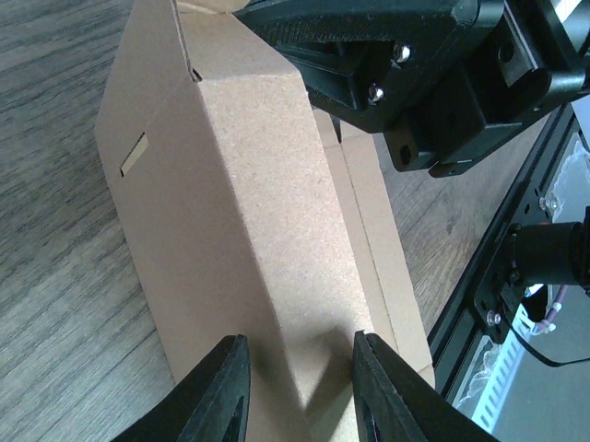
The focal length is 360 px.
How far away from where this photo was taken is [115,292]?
18.3 centimetres

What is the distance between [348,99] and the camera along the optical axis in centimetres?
14.1

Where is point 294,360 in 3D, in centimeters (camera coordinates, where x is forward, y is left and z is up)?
(8.7, 0.1, -3.3)

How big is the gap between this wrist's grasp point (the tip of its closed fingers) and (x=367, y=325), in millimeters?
20

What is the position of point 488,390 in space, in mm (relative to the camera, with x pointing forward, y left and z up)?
(349, -185, -163)

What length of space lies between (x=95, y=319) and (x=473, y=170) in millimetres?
363

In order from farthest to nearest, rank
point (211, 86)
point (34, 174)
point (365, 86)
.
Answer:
point (34, 174) → point (365, 86) → point (211, 86)

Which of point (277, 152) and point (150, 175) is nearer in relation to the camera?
point (277, 152)

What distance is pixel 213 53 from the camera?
85 mm

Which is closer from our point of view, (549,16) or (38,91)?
(549,16)

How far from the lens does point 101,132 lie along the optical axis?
0.167 meters

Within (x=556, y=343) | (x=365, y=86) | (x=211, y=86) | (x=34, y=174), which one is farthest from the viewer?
(x=556, y=343)

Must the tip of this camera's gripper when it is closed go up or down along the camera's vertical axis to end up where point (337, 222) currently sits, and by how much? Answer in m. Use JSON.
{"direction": "up", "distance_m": 0.035}

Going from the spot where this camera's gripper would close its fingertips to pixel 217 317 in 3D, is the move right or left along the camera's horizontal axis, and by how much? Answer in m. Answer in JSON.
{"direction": "left", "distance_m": 0.026}

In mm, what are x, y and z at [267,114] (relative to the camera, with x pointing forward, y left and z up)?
(86, 7, 26)

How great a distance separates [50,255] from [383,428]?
0.169m

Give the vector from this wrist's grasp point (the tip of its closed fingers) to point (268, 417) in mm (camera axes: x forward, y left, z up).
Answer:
(7, 9, -20)

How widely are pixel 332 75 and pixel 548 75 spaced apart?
0.072 meters

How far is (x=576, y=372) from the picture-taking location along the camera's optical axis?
468 millimetres

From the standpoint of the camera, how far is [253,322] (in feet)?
0.310

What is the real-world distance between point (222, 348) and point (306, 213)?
0.037m

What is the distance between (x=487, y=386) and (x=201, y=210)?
364mm

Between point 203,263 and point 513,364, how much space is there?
0.400 meters

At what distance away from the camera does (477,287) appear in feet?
1.128

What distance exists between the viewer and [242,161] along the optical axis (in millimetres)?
82

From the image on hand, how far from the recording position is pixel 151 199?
0.132 m

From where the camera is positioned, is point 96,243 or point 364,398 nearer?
point 364,398
